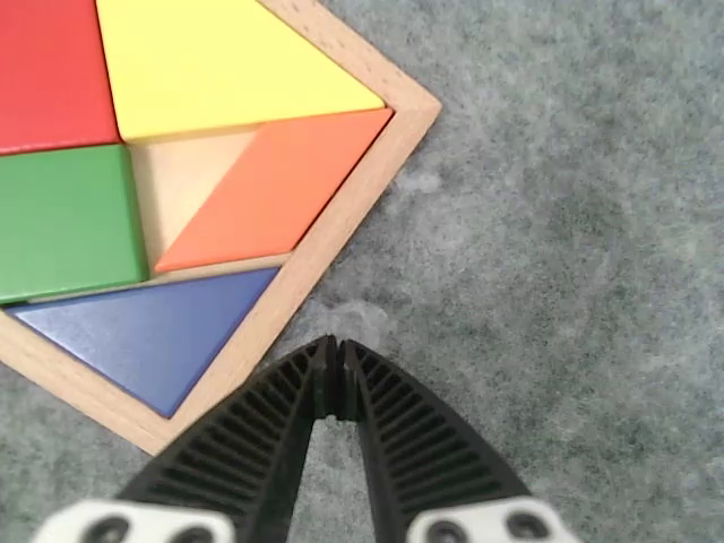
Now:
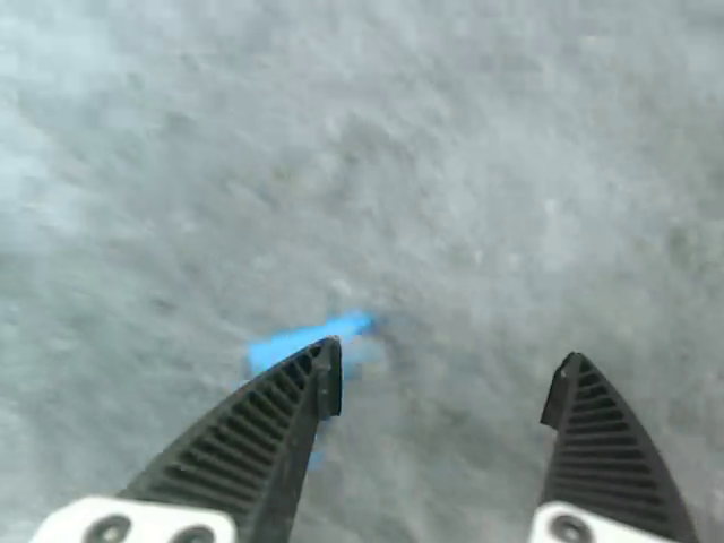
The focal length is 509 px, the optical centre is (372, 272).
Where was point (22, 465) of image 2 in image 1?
out of view
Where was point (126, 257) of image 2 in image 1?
out of view
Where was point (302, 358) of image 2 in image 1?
on the gripper
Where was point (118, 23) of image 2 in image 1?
out of view
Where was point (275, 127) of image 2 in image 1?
out of view
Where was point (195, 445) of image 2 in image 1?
on the gripper
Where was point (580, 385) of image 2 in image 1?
on the gripper
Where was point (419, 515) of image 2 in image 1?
out of view
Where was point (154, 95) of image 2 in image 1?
out of view
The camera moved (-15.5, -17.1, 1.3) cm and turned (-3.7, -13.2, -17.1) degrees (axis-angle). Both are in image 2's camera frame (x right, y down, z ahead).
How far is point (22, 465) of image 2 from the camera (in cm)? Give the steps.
Same point in image 1: out of view, so can't triangulate
Estimated depth ≈ 15.5 cm
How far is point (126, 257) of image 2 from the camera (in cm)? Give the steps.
Same point in image 1: out of view, so can't triangulate
Estimated depth ≈ 14.6 cm
